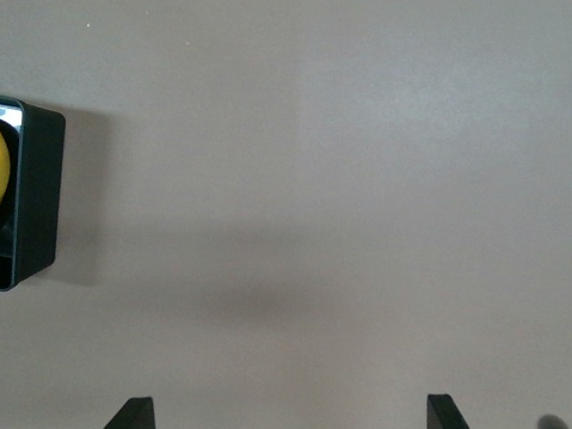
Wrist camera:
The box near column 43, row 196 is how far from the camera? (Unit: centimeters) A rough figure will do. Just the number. 64
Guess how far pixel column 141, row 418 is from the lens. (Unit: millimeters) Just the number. 139
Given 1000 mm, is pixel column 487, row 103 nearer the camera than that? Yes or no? yes
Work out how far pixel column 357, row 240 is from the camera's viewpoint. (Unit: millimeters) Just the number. 645
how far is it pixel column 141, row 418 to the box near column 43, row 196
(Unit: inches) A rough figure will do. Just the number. 23
